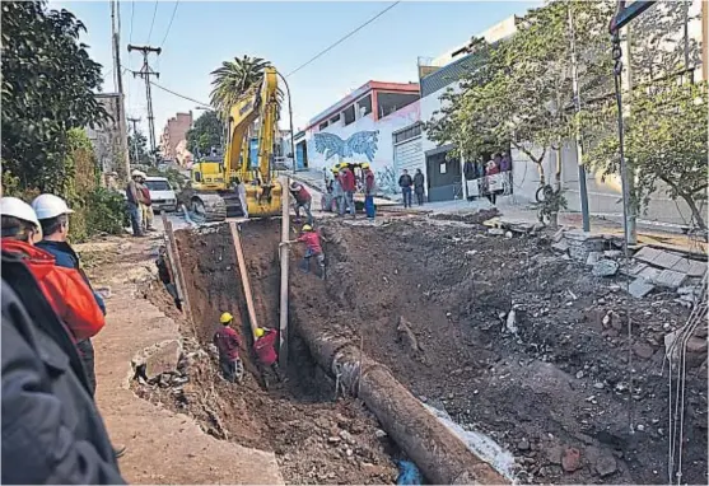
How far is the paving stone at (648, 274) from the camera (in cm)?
780.1
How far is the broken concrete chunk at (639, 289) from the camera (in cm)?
764.6
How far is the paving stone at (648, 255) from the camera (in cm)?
817.2
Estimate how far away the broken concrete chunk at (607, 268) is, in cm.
844.5
